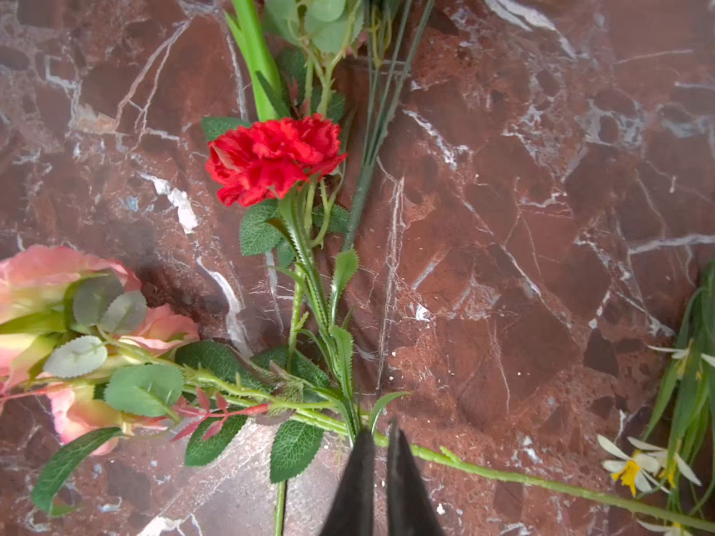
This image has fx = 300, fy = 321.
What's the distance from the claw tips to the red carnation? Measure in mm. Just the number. 116
